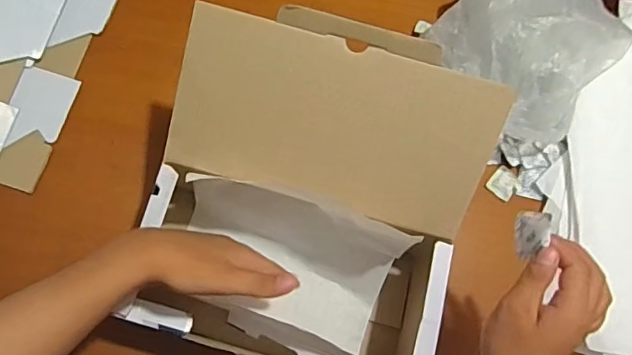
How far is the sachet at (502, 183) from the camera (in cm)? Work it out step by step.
Edge pixels: (515, 168), (493, 194)
Real size ≈ 3.9 cm
Size in the image = √((515 - 493)² + (194 - 168)²) = 34 px
Focal length ≈ 520 px
Depth = focal length · real size / size in the image = 520 · 3.9 / 34 = 59.6 cm
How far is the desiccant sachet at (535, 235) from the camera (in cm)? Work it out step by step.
Edge pixels: (529, 211), (529, 260)
Real size ≈ 3.8 cm
Size in the image = 260 - 211 = 49 px
Depth = focal length · real size / size in the image = 520 · 3.8 / 49 = 40.3 cm
